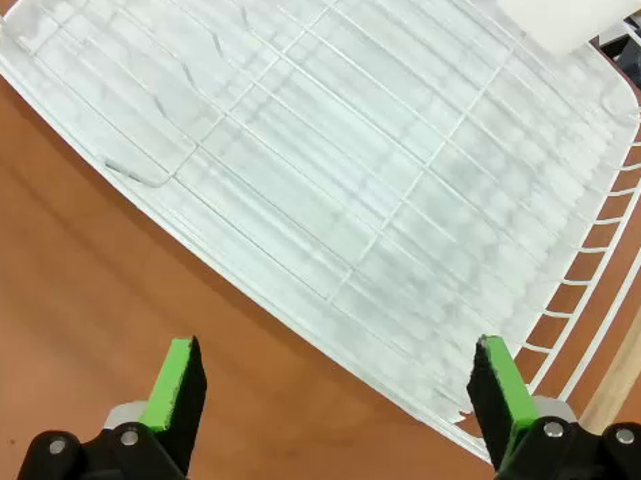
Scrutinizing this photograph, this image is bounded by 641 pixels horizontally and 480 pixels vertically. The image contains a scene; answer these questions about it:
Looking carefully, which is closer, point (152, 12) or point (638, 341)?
point (638, 341)

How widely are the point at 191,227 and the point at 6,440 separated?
0.21 meters

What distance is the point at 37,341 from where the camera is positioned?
286 millimetres

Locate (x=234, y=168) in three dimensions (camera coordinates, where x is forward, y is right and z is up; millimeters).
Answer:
(302, -54, 44)

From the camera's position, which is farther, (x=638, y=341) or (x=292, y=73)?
(x=292, y=73)

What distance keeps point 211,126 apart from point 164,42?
0.232 ft

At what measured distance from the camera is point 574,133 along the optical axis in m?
0.33

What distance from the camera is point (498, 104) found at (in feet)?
1.05

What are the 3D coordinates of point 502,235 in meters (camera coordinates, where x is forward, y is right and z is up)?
(0.312, 0.121, 0.002)

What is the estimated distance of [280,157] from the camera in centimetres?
30.6

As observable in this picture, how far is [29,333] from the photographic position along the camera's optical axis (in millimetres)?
286

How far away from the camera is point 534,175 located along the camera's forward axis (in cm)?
31.8

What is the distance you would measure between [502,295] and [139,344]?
23.7cm

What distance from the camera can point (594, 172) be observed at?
325 millimetres

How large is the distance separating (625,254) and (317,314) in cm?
23.5

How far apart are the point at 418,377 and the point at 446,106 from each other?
0.18 metres

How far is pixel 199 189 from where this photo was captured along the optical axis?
299 mm

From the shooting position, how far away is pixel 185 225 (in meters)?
0.29

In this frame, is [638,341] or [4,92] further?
[4,92]

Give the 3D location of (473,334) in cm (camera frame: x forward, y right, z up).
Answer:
(30.4, 9.9, -6.2)

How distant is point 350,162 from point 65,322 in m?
0.21
